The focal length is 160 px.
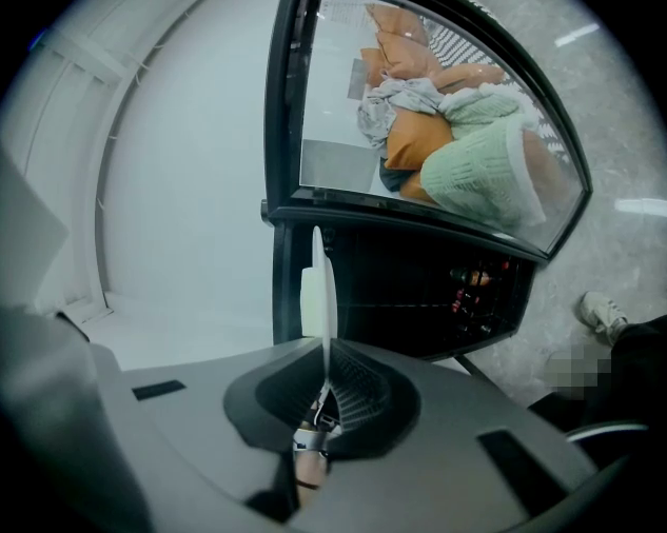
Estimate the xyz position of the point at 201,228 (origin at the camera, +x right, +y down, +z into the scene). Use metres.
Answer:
(-0.686, -0.198, 0.677)

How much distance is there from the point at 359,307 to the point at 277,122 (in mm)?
638

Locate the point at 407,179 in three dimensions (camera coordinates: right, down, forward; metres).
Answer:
(0.341, -0.399, 0.640)

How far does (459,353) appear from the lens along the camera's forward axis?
39.1cm

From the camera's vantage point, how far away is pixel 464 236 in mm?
240

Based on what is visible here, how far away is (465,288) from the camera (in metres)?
0.558

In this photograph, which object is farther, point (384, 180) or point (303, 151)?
point (384, 180)

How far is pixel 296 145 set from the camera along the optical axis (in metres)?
0.165

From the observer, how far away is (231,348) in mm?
784

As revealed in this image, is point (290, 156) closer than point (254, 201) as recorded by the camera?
Yes

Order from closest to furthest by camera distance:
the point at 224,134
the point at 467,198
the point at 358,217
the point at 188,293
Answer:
the point at 358,217
the point at 467,198
the point at 224,134
the point at 188,293

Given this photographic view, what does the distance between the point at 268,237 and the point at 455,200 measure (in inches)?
31.07

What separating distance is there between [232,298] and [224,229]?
363 mm

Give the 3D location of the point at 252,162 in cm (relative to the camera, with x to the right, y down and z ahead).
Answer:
(-39.7, -50.8, 64.5)

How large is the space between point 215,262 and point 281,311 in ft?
2.174

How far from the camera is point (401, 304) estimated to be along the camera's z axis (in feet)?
2.182

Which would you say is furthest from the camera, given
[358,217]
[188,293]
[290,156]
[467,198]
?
[188,293]

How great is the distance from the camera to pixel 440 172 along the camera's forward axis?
42.3 cm

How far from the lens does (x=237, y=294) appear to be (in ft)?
2.467

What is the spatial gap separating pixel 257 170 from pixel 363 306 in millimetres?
800

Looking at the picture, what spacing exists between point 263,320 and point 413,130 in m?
1.117

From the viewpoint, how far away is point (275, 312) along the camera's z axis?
0.995 feet
